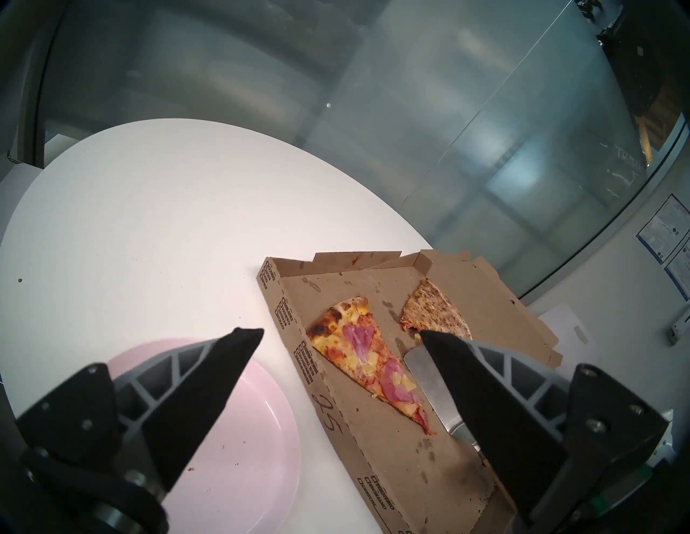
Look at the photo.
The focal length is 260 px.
Q: what is distance of the surface at [269, 438] to the camera
Use centimetres.
A: 22.3 centimeters.
Q: what is distance of the surface at [424, 301] to the camera
Use centimetres.
A: 52.6 centimeters.
Q: what is distance of the surface at [89, 230] to the camera
Use centimetres.
A: 24.8 centimeters.
Q: what is distance of the surface at [397, 234] to the camera
Use centimetres.
A: 73.4 centimeters.
Q: what is distance of the surface at [170, 256] to the camera
Use centimetres.
A: 29.4 centimeters.
Q: what is distance of the surface at [159, 297] to the camera
Use centimetres.
A: 25.6 centimeters.
